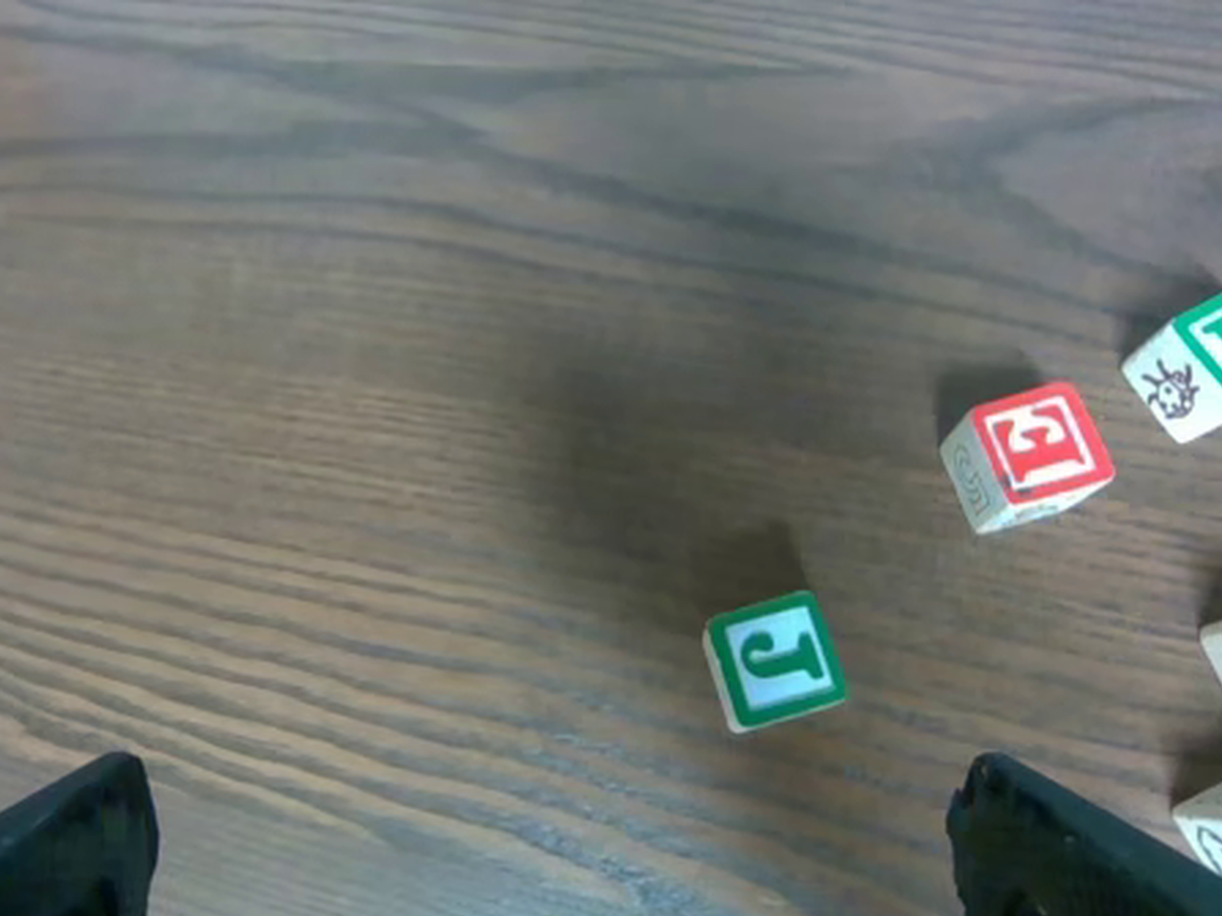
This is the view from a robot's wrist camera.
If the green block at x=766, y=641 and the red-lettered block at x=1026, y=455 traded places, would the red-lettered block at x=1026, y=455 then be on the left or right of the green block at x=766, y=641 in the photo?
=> left
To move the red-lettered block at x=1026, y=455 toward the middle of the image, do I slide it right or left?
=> left
